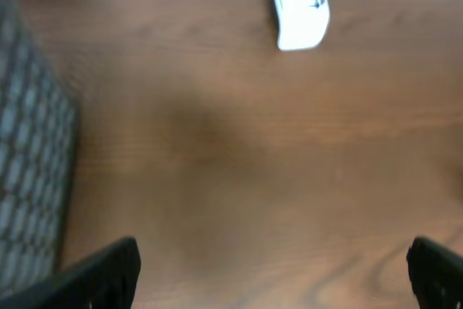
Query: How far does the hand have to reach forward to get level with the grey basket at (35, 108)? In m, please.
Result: 0.188
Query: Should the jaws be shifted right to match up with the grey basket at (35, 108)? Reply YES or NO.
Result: NO
